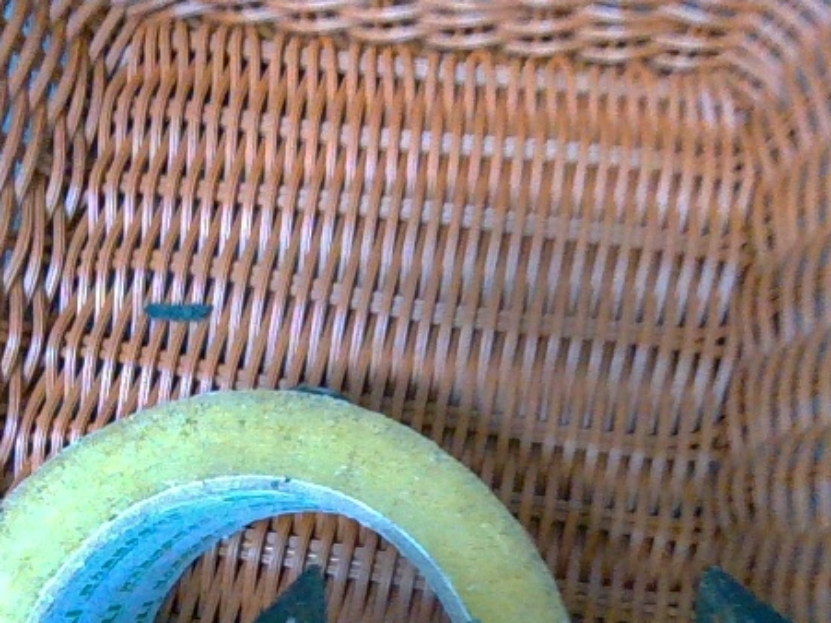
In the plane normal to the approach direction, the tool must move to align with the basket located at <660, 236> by 46 mm right and 19 mm up.
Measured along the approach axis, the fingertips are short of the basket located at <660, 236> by 101 mm.
